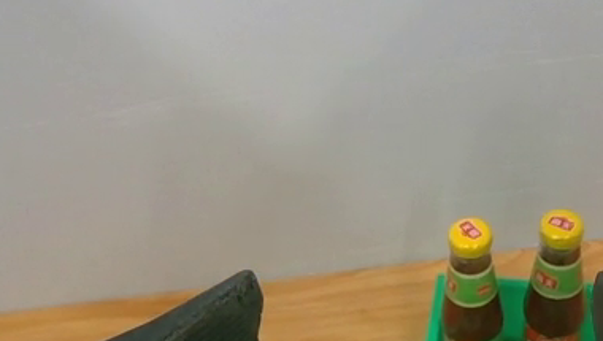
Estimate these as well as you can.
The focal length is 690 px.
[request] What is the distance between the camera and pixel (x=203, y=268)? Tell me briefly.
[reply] Maybe 747 mm.
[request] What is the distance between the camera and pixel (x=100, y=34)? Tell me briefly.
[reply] Maybe 577 mm.
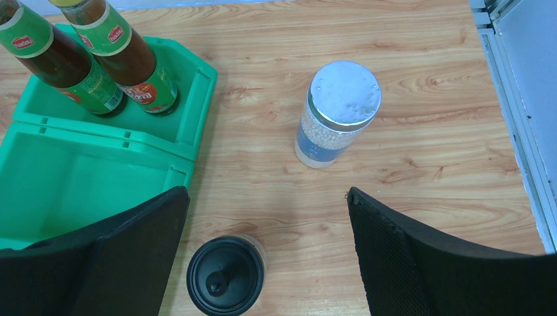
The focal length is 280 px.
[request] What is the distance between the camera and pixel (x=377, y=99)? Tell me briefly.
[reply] Maybe 219 mm.
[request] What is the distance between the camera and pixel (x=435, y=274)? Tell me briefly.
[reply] Maybe 63 mm.
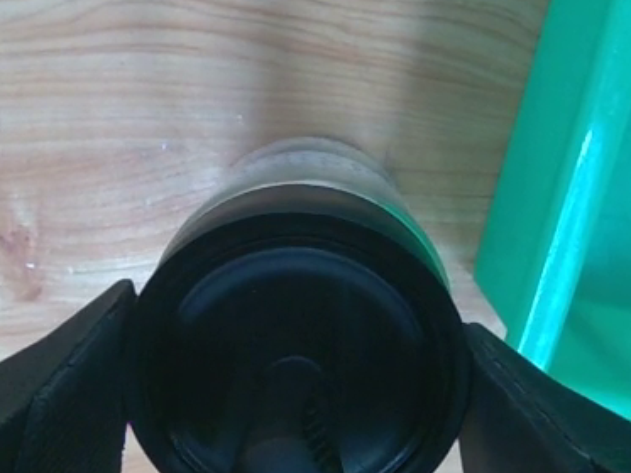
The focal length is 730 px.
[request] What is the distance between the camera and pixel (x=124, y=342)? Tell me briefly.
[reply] Maybe 124 mm.
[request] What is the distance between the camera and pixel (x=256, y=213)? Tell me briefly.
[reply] Maybe 121 mm.
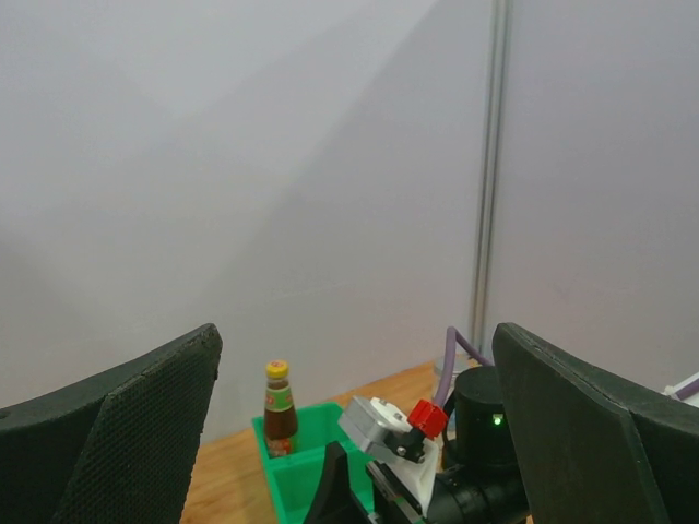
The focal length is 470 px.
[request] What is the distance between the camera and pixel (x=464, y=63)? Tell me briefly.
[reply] Maybe 957 mm.
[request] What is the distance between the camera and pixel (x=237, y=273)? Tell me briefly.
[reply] Maybe 779 mm.
